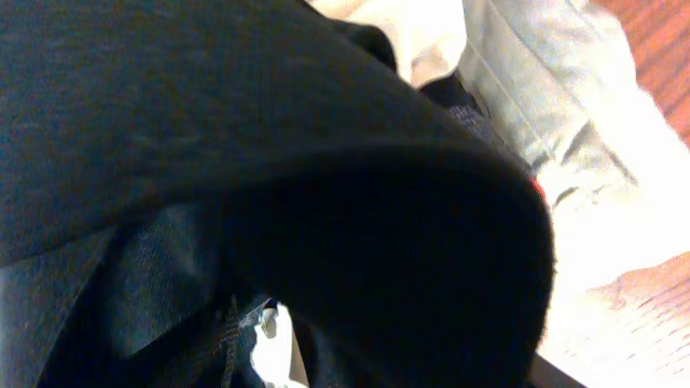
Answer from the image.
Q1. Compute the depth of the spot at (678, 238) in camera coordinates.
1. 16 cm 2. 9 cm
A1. 1. 16 cm

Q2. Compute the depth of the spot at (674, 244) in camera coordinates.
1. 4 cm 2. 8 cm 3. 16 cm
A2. 3. 16 cm

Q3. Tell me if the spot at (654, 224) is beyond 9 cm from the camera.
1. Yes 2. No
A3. 1. Yes

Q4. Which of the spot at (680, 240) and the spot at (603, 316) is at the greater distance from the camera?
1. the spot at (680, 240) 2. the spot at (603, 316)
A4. 2. the spot at (603, 316)

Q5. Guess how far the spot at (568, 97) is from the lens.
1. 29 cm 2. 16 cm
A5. 2. 16 cm

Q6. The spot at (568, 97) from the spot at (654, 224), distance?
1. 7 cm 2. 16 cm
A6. 1. 7 cm

